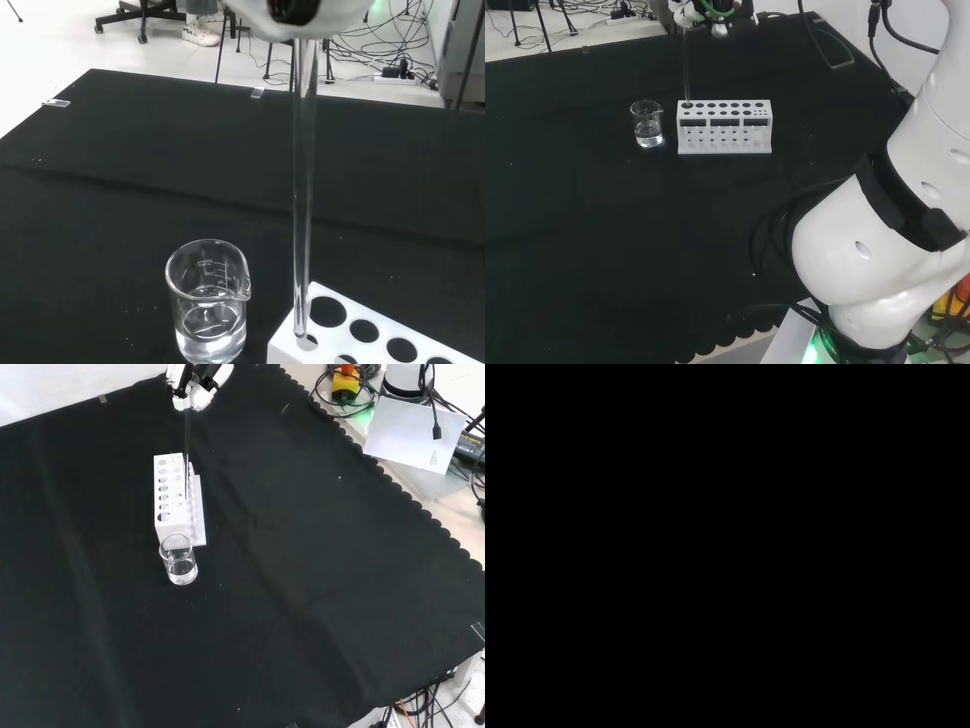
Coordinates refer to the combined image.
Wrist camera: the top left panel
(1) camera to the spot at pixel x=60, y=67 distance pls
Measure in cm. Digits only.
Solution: 275.0
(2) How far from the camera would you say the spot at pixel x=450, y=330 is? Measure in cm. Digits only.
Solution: 45.0
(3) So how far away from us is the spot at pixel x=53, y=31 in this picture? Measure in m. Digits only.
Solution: 3.213
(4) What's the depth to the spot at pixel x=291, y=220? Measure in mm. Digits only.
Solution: 575
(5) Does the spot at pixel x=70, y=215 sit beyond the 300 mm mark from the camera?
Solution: Yes
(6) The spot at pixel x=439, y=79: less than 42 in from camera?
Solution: No
